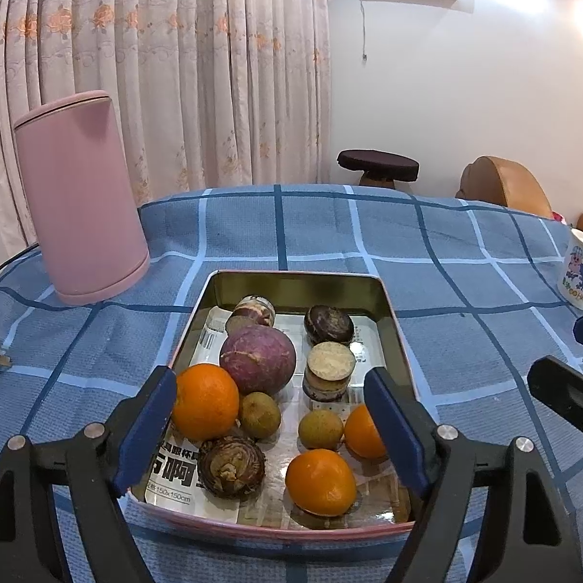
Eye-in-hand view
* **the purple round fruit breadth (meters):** 0.049
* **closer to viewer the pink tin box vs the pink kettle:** pink tin box
